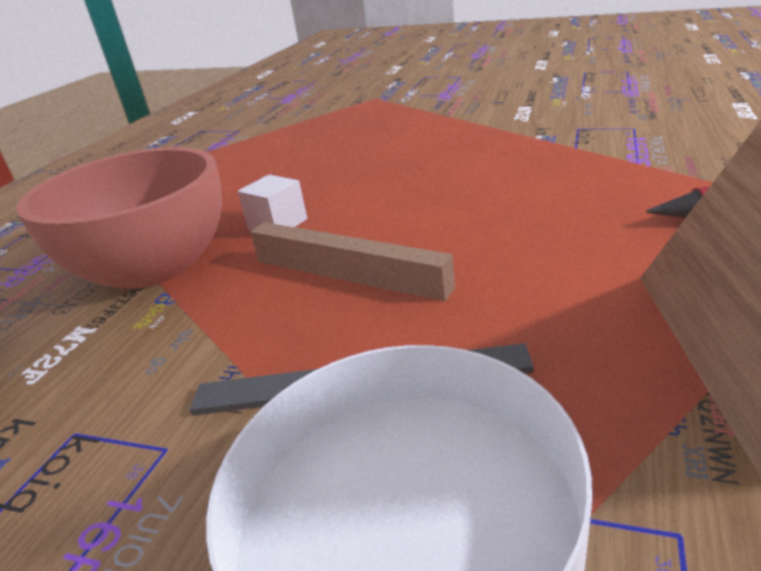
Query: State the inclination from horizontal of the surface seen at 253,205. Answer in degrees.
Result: 90 degrees
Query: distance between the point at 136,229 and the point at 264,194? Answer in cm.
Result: 8 cm
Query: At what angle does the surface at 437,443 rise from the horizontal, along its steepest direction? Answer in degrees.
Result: 0 degrees
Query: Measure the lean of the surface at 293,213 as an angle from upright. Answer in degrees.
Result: 0 degrees
